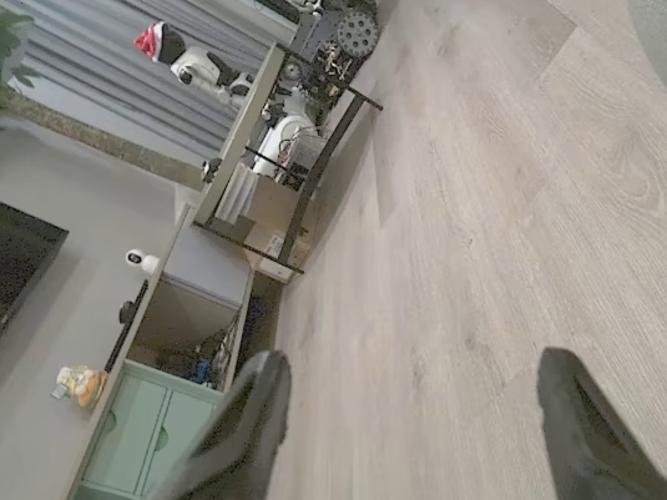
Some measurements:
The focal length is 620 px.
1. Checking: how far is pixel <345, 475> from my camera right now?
1339mm.
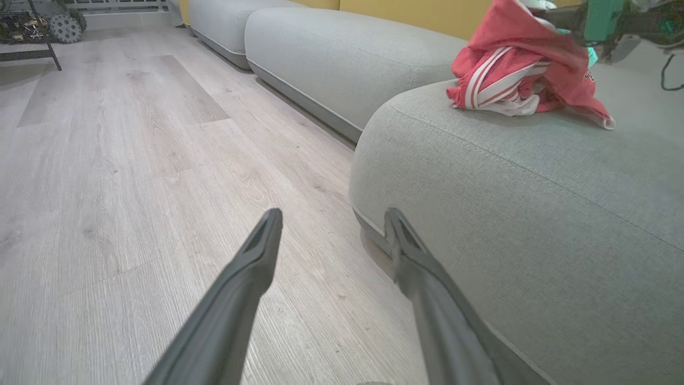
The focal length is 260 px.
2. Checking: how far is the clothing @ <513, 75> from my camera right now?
327mm.
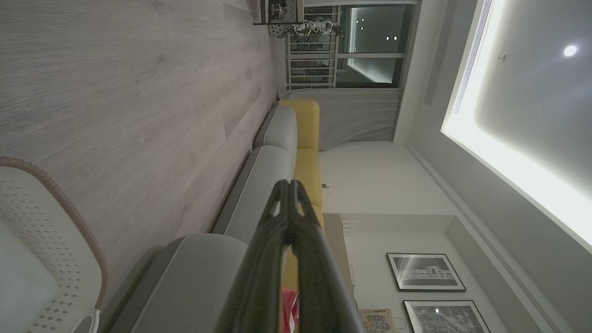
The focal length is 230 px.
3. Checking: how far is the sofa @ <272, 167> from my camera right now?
1636mm.
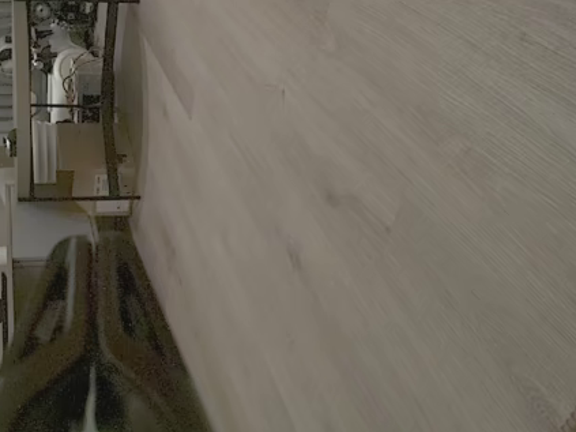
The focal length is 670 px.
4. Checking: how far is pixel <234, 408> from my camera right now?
1689mm.
